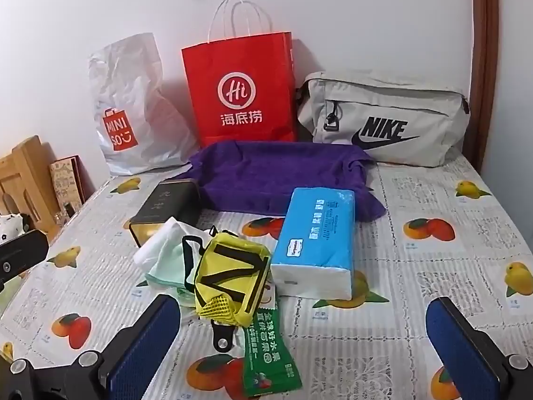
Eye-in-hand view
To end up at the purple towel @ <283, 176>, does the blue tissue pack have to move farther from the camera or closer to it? farther
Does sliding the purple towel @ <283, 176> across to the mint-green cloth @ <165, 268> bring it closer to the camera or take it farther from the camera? closer
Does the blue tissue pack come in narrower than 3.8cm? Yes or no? no
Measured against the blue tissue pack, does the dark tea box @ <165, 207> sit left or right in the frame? left
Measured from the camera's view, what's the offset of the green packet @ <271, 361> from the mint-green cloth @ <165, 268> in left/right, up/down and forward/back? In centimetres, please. right: 13.5cm; down: 8.3cm; back: 5.2cm
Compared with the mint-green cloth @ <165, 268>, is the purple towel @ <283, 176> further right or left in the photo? right
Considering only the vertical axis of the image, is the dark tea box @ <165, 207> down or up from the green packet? up
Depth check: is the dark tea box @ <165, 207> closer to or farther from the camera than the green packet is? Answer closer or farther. farther
